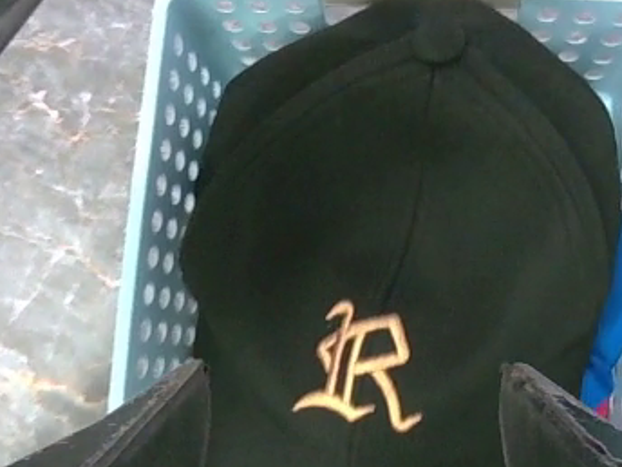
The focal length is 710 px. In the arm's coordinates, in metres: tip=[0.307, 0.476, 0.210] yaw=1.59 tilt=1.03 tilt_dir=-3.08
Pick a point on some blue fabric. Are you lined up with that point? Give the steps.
Blue fabric: at (621, 314)
Spot straight below the gripper: (374, 396)
Offset right in the image ≈ 0.100 m
Offset up in the image ≈ 0.033 m
Image right, in the arm's axes = (cos(yaw), sin(yaw)) = (cos(1.59), sin(1.59)) = (-0.019, 1.000)
Image up, in the arm's axes = (-sin(yaw), cos(yaw)) = (-1.000, -0.019)
Move = offset right × image right + offset up × image up = 0.100 × (-0.019, 1.000) + 0.033 × (-1.000, -0.019) = (-0.035, 0.099) m
Target = tip + move = (0.307, 0.476) + (-0.035, 0.099) = (0.272, 0.575) m
Length of the move = √((-0.035)² + 0.099²) = 0.105 m
Lined up (within 0.02 m)? 0.105 ≥ 0.02, so no
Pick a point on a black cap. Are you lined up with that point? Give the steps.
Black cap: at (404, 232)
Spot straight below the gripper: (374, 396)
Offset right in the image ≈ 0.011 m
Offset up in the image ≈ 0.058 m
Image right, in the arm's axes = (cos(yaw), sin(yaw)) = (cos(1.59), sin(1.59)) = (-0.019, 1.000)
Image up, in the arm's axes = (-sin(yaw), cos(yaw)) = (-1.000, -0.019)
Move = offset right × image right + offset up × image up = 0.011 × (-0.019, 1.000) + 0.058 × (-1.000, -0.019) = (-0.058, 0.010) m
Target = tip + move = (0.307, 0.476) + (-0.058, 0.010) = (0.249, 0.486) m
Length of the move = √((-0.058)² + 0.010²) = 0.059 m
Lined up (within 0.02 m)? 0.059 ≥ 0.02, so no
